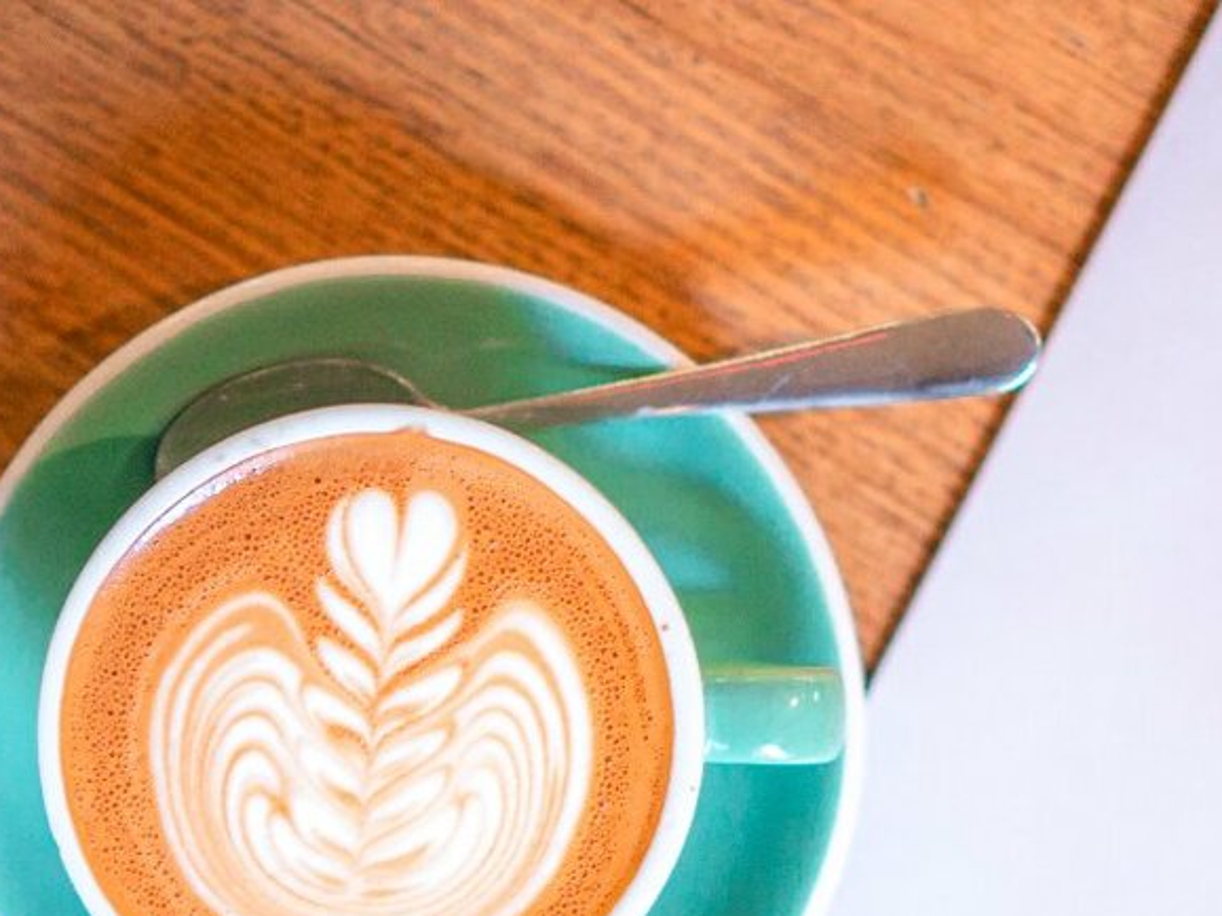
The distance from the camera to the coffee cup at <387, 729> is 37 cm.
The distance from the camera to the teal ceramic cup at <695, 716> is 36 cm.
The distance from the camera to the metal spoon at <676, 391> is 38 cm.
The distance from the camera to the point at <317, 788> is 37 cm.
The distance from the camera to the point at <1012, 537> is 40 cm.
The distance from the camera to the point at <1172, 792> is 41 cm.
